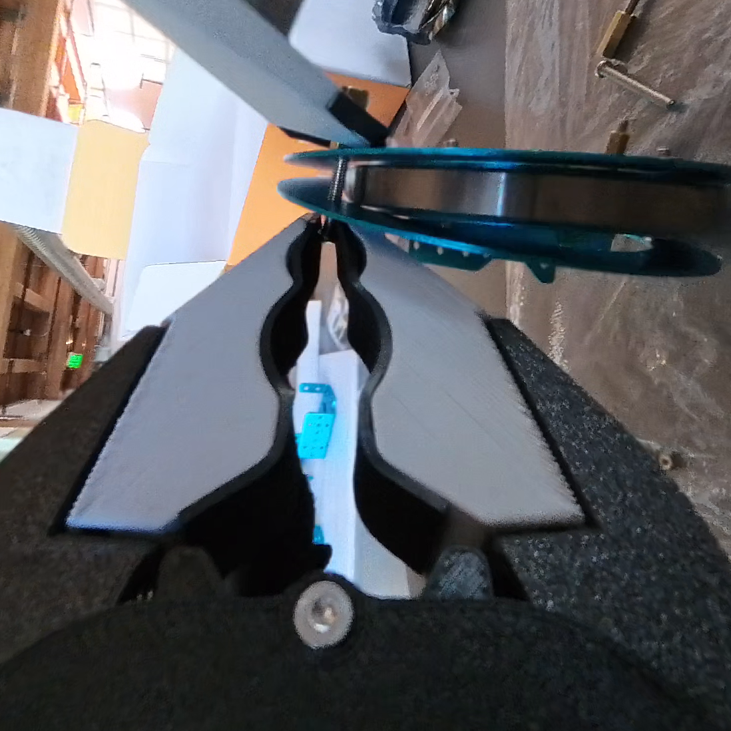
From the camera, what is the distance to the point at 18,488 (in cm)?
6.8

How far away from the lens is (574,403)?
8.4cm

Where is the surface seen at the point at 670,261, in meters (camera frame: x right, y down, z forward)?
(0.066, -0.024, 0.119)

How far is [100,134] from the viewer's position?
3.897 feet

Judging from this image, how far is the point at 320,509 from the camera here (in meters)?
0.464

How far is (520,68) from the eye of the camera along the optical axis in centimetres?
22.9

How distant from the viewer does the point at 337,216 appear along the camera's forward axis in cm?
11.6

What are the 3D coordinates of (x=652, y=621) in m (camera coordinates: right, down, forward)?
(0.029, 0.025, 0.063)

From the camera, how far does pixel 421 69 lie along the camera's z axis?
1.071 feet

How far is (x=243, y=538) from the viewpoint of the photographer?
75mm

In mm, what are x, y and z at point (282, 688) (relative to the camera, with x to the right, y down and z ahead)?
(-8, 27, 52)

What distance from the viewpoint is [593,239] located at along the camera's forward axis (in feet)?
0.353
